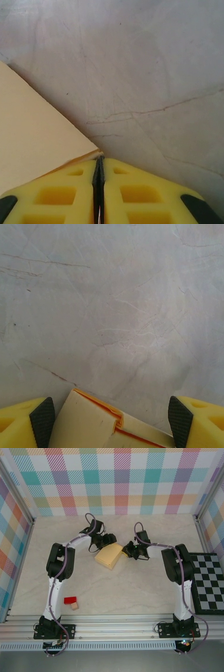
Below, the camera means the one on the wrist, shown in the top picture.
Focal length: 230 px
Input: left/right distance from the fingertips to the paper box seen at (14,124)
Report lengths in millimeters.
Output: I need to move sideways to line up with the paper box seen at (14,124), and the move is 38 millimeters to the left.
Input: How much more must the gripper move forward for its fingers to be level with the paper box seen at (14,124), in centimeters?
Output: For the fingertips to be even with the paper box seen at (14,124), the arm must advance 2.0 centimeters.
